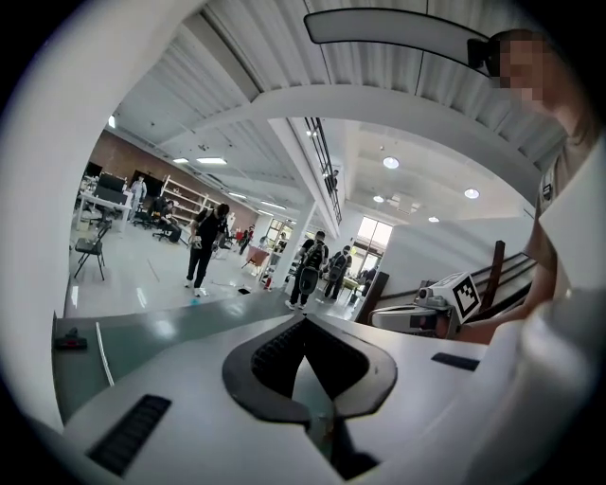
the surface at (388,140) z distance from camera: 4.10 m
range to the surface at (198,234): 2.09 m
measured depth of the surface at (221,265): 4.12 m
